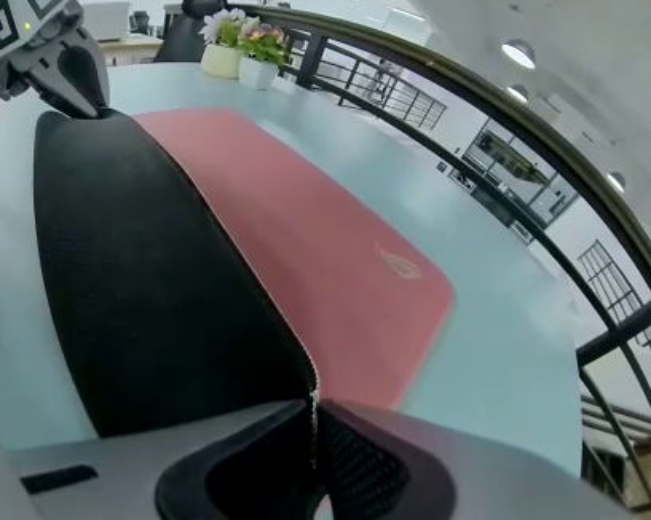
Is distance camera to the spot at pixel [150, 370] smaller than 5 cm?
no

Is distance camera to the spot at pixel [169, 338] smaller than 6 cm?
no

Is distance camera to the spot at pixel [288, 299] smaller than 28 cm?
yes

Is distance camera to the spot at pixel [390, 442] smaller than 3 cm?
no

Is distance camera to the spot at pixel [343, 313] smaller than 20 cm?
yes

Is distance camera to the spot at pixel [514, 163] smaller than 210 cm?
no

